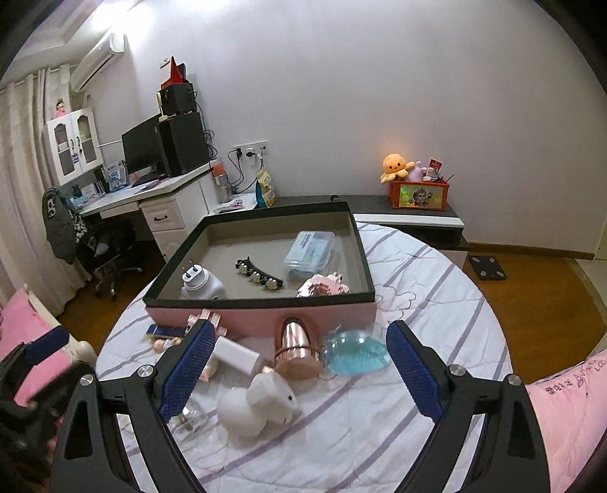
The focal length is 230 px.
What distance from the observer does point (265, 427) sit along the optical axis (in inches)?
6.56

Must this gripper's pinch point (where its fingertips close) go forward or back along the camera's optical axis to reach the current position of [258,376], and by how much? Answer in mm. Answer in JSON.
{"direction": "forward", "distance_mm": 43}

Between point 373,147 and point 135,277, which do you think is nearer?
point 373,147

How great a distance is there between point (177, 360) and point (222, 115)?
1.600 m

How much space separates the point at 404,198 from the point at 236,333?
1.174 meters

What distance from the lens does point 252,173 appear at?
57.20 inches

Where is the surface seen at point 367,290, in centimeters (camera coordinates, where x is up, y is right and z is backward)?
(-3.2, 7.3, -24.3)

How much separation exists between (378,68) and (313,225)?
1.191 meters

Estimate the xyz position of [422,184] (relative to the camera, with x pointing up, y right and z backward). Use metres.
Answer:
(0.403, 0.649, -1.069)

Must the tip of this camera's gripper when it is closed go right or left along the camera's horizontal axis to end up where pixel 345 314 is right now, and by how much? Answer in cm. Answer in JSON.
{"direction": "right", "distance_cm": 4.5}

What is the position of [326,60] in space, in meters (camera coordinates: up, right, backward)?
(1.121, 0.154, -0.950)

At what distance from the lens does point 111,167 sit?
5.282ft

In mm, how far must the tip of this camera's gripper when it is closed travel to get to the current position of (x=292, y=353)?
79

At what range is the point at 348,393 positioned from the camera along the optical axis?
187mm

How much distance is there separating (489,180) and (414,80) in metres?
0.800

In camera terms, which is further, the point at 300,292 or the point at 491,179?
the point at 491,179

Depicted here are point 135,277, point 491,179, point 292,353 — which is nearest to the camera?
point 292,353

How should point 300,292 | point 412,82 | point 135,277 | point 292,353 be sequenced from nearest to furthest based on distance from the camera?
point 292,353
point 300,292
point 412,82
point 135,277

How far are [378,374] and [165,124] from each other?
1468 millimetres

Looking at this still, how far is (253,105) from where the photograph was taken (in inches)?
46.89

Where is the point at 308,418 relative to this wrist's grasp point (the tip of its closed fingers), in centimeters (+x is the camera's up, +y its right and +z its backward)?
(-10.2, 0.7, -4.3)

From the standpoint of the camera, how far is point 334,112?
1138 millimetres

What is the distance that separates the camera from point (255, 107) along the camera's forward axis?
1198 mm

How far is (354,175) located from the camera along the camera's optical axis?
134.0 cm

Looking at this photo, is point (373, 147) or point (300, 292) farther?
point (373, 147)

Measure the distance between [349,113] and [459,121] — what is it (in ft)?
2.244

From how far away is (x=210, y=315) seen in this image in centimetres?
23.1
